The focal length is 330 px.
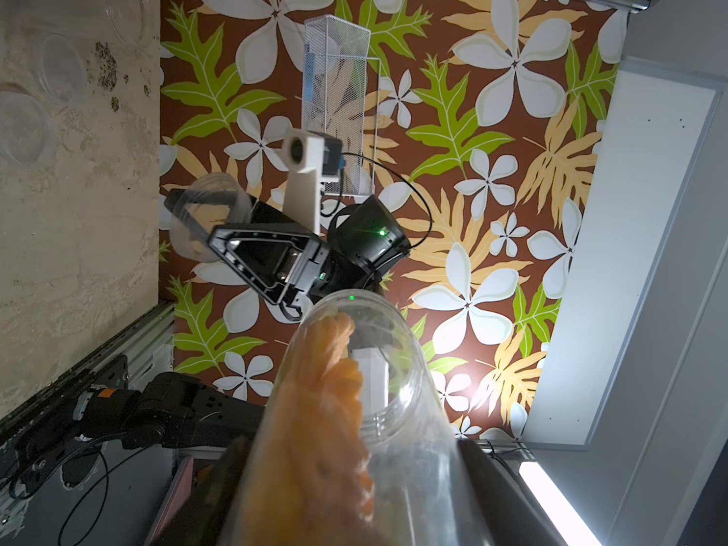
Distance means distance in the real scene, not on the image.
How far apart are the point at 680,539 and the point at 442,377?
1666 millimetres

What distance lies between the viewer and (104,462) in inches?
20.32

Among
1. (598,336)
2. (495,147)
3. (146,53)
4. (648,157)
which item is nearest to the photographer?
(146,53)

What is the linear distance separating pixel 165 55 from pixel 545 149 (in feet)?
2.701

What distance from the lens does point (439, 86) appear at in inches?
27.73

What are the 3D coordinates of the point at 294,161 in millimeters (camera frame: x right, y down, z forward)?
(-63, -93, 293)

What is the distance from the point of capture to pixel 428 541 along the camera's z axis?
62mm

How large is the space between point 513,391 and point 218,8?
3.507ft

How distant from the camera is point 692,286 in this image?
1.517 meters

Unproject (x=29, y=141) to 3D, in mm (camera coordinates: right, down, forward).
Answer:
(-346, -127, 327)

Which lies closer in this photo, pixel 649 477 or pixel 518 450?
pixel 518 450

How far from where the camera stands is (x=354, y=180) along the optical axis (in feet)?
2.362

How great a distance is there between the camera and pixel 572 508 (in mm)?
730

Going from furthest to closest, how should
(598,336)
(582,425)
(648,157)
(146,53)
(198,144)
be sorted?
(582,425), (598,336), (648,157), (198,144), (146,53)

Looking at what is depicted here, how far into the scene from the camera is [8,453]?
1.108 ft

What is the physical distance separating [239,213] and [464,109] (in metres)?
0.609

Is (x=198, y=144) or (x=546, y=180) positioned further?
(x=546, y=180)

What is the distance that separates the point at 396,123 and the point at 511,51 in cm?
28.2

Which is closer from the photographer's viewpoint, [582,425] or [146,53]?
[146,53]

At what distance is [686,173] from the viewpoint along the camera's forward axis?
84.3 cm

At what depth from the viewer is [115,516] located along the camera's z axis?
1.884ft

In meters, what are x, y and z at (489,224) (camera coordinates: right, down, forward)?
(0.290, -0.106, 0.779)

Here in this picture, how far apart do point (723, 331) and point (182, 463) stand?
2081 millimetres
